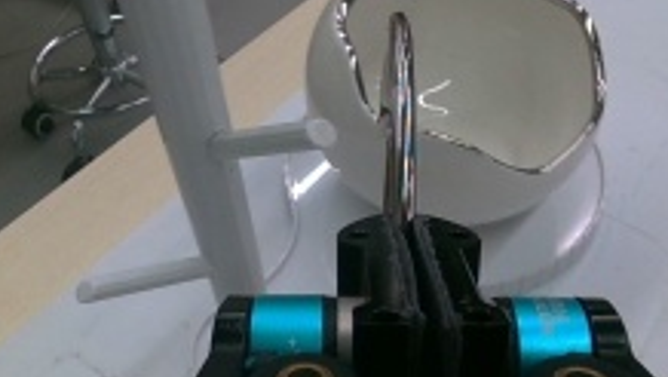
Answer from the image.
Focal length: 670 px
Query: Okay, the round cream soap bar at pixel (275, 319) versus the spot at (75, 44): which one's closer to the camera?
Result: I don't see the round cream soap bar anywhere in the frame.
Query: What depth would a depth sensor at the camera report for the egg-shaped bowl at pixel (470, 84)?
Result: About 33.7 cm
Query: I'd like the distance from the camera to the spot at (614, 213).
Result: About 34.3 cm
